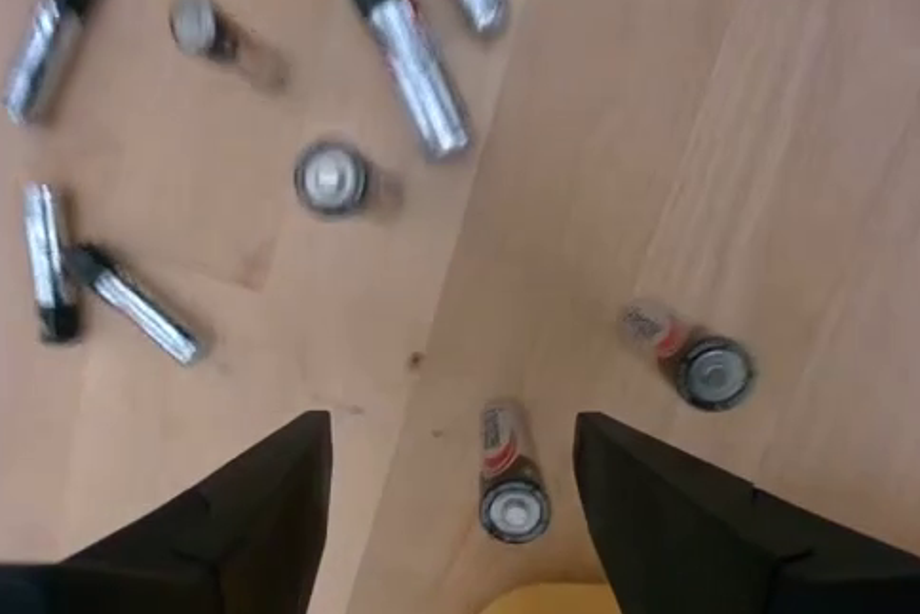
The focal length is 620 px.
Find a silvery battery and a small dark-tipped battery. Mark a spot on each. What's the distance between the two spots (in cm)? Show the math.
Silvery battery: at (426, 90), depth ≈ 14.3 cm
Small dark-tipped battery: at (54, 287), depth ≈ 16.4 cm
Offset in the image plane ≈ 10.9 cm
Depth offset = 16.4 − 14.3 = 2.1 cm
Straight-line distance = √(offset in the image plane² + depth offset²) = √(10.9² + 2.1²) = 11.1 cm
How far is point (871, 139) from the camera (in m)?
0.14
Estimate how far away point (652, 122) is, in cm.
14.9
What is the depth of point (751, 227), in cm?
15.1
